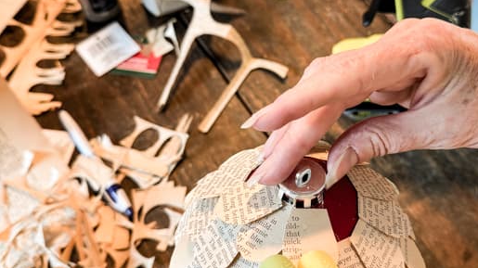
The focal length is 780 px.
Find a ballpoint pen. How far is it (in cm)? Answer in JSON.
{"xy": [86, 150], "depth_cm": 57.9}
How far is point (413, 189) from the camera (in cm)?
55.7
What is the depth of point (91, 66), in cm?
63.1
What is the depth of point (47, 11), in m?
0.663
